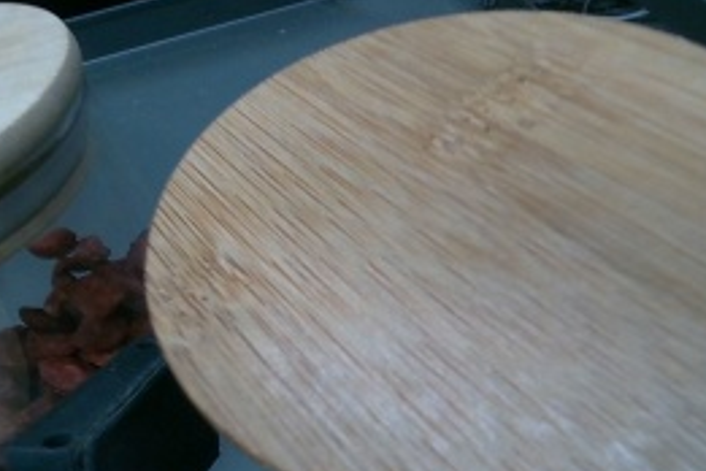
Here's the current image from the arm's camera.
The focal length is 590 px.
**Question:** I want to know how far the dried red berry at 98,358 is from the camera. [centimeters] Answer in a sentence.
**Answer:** The depth at the dried red berry at 98,358 is 11.3 centimeters.

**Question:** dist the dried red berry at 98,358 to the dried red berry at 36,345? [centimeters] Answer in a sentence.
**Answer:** The straight-line distance between the dried red berry at 98,358 and the dried red berry at 36,345 is 1.2 centimeters.

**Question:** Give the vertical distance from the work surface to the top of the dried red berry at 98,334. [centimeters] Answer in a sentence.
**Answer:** The top of the dried red berry at 98,334 is 4.6 centimeters above the work surface.

